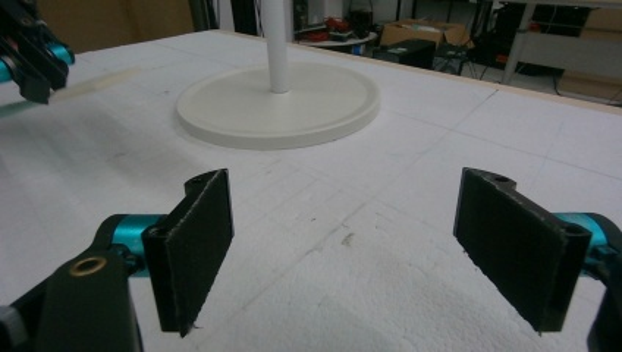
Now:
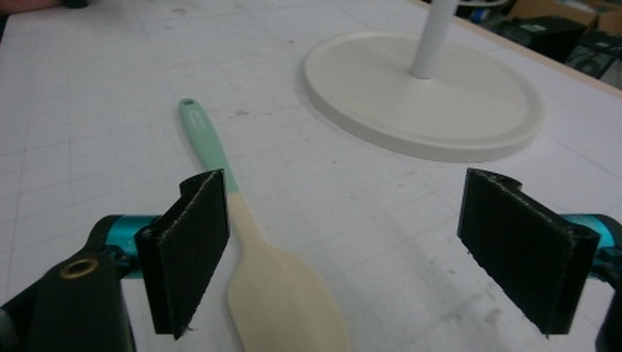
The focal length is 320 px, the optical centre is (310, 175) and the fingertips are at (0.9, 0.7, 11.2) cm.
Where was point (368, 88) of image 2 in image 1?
[235, 109]
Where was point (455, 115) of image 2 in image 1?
[310, 111]
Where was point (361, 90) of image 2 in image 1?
[229, 111]
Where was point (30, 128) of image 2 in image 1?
out of view
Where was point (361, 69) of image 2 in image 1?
[228, 97]
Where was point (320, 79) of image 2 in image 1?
[192, 113]
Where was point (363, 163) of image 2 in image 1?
[236, 165]
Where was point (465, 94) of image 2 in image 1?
[318, 95]
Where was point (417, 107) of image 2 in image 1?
[278, 113]
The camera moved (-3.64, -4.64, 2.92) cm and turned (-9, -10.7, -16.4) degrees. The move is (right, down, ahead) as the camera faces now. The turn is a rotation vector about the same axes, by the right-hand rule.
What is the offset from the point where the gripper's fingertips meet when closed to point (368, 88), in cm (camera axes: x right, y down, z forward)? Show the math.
Same point in image 1: (235, 109)
Lens distortion: small
Corrected for the turn = (235, 109) rotated by (9, 10.7, 16.4) degrees = (323, 46)
Parallax in x = 323 − 368 = -45 px
Pixels from centre = 323 − 310 = 13 px
Depth = (focal length × move right − pixels from centre × move ahead) / parallax = (320 × (-3.64) − 13 × 2.92) / (-45) = (-1164.8 − 37.96) / (-45) = -1202.76 / (-45) = 26.7 cm
Right of the camera = (x − centre x) × depth / focal length = (368 − 310) × 26.7 / 320 = 4.8 cm
Down from the camera = (y − centre y) × depth / focal length = (88 − 175) × 26.7 / 320 = -7.3 cm
From the fingertips = (right, down, depth) − fingertips = (4.8, -7.3, 26.7) − (0.9, 0.7, 11.2) = (3.9, -8.0, 15.5) cm
Would the fingertips close on that exact spot? no
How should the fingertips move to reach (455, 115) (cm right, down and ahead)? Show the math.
Same point in image 1: (310, 111)
Lens distortion: small
Corrected for the turn = (310, 111) rotated by (9, 10.7, 16.4) degrees = (398, 67)
Parallax in x = 398 − 455 = -57 px
Pixels from centre = 398 − 310 = 88 px
Depth = (focal length × move right − pixels from centre × move ahead) / parallax = (320 × (-3.64) − 88 × 2.92) / (-57) = (-1164.8 − 256.96) / (-57) = -1421.76 / (-57) = 24.9 cm
Right of the camera = (x − centre x) × depth / focal length = (455 − 310) × 24.9 / 320 = 11.3 cm
Down from the camera = (y − centre y) × depth / focal length = (115 − 175) × 24.9 / 320 = -4.7 cm
From the fingertips = (right, down, depth) − fingertips = (11.3, -4.7, 24.9) − (0.9, 0.7, 11.2) = (10.4, -5.4, 13.7) cm
Would the fingertips close on that exact spot? no
